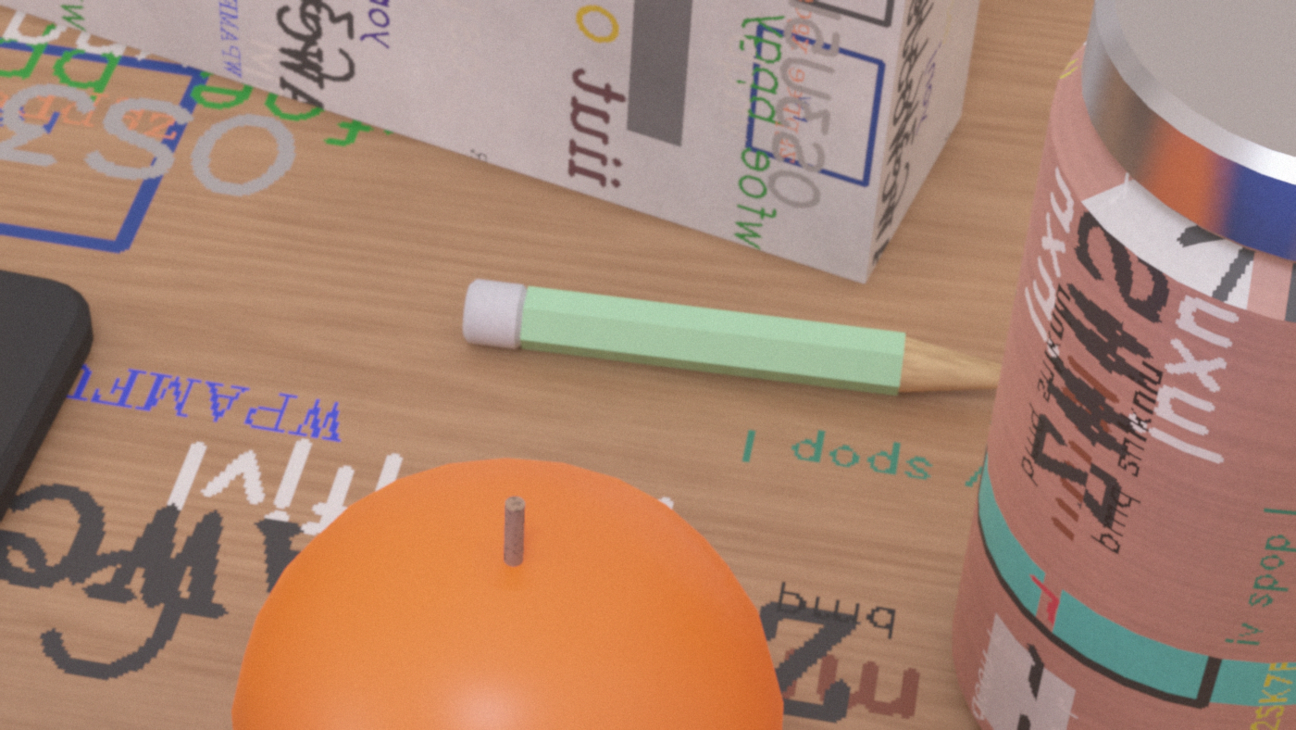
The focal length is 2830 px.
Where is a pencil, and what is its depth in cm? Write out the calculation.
Position in the image: (716, 341)
Edge pixels: (728, 373), (735, 312)
Span in pixels = sqrt((735 - 728)^2 + (373 - 312)^2) = 61 px
Real span ≈ 1.0 cm
Distance from the camera = focal length * real span / span in pixels = 2830 * 1.0 / 61 = 46.4 cm
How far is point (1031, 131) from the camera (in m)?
0.527
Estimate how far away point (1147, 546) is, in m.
0.367
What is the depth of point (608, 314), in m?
0.470
